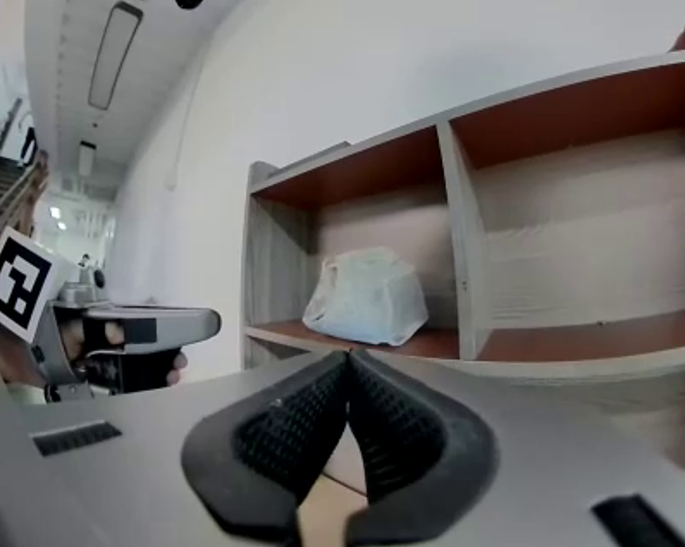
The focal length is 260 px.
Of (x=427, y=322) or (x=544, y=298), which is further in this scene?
(x=427, y=322)

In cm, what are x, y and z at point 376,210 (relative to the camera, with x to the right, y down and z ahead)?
(5.3, -9.8, 39.7)

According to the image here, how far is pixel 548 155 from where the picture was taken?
0.791 feet

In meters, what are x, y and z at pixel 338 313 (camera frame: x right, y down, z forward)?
(-0.005, 0.043, 0.281)

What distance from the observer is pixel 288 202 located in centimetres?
42.6

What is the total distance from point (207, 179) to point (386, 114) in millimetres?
756

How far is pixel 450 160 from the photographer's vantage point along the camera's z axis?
19.6 centimetres

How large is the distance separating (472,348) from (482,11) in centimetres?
50.9

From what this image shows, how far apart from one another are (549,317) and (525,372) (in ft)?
0.456

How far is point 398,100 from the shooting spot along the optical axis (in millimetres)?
366

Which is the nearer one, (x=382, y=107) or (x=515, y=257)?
(x=515, y=257)

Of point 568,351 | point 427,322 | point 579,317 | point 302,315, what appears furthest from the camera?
point 302,315

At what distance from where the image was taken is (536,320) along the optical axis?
0.263 metres

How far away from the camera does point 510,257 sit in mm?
280

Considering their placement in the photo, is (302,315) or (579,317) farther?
(302,315)

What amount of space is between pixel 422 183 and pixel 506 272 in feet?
0.540

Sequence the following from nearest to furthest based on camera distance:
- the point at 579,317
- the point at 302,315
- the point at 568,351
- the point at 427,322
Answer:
1. the point at 568,351
2. the point at 579,317
3. the point at 427,322
4. the point at 302,315

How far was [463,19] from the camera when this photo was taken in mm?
284

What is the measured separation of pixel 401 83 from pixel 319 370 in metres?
0.460

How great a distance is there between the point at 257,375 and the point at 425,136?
0.243 m

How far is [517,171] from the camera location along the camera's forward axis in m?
0.267

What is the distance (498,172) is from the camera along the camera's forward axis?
0.924 ft

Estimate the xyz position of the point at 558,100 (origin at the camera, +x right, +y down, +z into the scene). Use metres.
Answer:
(0.186, -0.136, 0.149)
